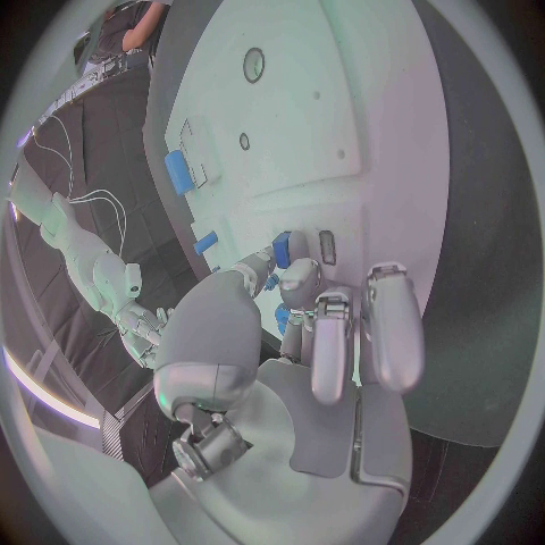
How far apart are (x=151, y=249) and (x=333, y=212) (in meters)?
1.097

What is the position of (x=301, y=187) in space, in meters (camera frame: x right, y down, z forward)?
(0.020, -0.051, 0.108)

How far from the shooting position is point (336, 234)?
0.099 m

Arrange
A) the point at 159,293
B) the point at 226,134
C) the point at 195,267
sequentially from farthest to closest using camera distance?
the point at 159,293 → the point at 195,267 → the point at 226,134

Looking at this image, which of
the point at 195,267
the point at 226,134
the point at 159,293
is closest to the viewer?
the point at 226,134

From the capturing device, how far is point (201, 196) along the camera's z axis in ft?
0.756

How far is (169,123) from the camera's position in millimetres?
192

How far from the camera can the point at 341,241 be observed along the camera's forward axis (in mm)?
99

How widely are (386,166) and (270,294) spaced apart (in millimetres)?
194

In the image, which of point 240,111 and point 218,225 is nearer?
point 240,111

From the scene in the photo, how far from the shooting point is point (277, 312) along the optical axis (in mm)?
217

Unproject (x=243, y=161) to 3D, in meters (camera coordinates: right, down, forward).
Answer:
(-0.028, -0.080, 0.125)

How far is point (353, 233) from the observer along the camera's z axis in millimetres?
90

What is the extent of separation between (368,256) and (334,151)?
0.060 m

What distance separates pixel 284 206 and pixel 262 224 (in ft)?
0.114

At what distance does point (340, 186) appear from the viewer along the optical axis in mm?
88

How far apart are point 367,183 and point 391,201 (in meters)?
0.016

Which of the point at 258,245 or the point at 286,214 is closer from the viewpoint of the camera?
the point at 286,214

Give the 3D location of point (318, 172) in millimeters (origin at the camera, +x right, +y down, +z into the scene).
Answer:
(27, -50, 86)

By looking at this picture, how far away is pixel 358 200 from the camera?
8.4cm

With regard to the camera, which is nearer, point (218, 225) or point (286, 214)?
point (286, 214)

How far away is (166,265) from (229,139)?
1.057 m

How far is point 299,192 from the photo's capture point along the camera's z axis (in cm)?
11.1
